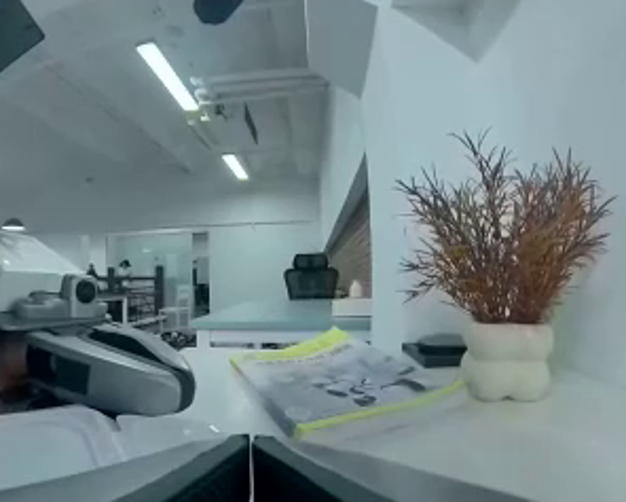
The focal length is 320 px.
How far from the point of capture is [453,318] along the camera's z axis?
1.806ft

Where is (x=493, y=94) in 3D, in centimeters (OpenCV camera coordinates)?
(37.2, -31.6, 59.7)

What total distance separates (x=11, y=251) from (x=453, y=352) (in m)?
0.551

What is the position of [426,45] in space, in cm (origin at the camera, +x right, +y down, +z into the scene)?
(25.8, -44.6, 64.3)

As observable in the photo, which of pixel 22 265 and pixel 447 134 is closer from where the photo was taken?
pixel 22 265

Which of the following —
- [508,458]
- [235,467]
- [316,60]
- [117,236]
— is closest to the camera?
[235,467]

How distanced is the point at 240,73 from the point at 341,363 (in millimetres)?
3529

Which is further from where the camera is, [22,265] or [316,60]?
[316,60]

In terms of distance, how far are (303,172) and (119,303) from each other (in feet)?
11.150

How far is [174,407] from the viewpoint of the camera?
0.152 meters

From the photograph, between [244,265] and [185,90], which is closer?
[185,90]

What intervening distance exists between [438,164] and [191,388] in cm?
60.0

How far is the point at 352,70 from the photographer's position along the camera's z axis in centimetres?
97.0

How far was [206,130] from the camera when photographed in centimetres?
411.7

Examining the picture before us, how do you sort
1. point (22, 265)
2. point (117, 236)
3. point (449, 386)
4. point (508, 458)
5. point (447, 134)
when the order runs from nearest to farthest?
point (22, 265) → point (508, 458) → point (449, 386) → point (447, 134) → point (117, 236)

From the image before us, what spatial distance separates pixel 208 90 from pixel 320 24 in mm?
2926

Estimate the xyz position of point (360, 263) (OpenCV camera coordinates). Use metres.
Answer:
(0.397, 0.102, 2.672)

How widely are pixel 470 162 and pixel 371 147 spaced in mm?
404

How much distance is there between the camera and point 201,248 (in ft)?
14.850

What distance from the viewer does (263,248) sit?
464.2 cm

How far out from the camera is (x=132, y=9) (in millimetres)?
2258

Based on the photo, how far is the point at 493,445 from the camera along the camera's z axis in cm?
21.9

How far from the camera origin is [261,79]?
3224mm
